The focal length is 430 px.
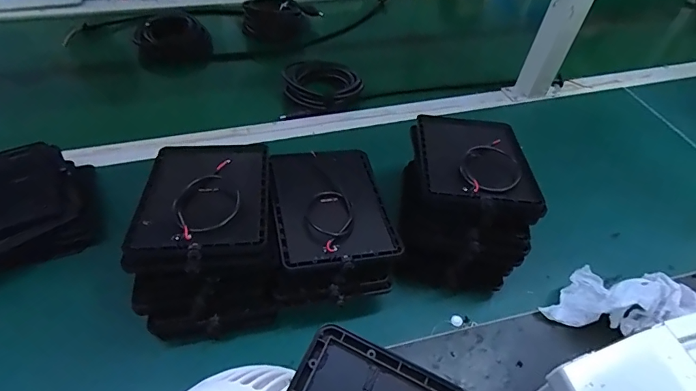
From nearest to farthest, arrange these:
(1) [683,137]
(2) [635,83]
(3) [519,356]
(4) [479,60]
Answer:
(3) [519,356] → (1) [683,137] → (2) [635,83] → (4) [479,60]

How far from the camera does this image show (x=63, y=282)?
1.503ft

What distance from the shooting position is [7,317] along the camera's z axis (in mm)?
436

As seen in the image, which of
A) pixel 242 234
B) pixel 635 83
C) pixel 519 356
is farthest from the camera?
pixel 635 83

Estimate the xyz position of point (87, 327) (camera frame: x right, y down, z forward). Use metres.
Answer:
(-0.271, 0.138, 0.443)

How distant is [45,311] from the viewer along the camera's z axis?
0.44 metres

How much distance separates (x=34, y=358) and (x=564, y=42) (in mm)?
811

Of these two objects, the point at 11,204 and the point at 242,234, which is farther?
the point at 11,204

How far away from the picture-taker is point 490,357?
41.9 centimetres

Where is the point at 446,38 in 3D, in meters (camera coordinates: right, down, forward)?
(0.264, -0.424, 1.146)

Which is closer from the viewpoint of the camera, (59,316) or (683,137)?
(59,316)

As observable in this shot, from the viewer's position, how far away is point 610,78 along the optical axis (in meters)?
0.82

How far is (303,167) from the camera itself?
0.48 m

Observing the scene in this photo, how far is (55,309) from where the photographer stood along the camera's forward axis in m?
0.45

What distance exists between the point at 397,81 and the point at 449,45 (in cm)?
19.1

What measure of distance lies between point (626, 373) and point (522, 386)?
138mm

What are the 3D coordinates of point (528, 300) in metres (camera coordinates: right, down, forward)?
(0.206, 0.119, 0.485)

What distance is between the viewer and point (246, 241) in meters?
0.36

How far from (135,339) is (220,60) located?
0.55 metres

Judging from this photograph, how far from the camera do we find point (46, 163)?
1.599 feet

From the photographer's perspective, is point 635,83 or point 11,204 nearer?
point 11,204

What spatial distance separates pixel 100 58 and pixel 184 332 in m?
0.70

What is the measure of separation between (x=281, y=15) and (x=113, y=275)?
0.62 metres
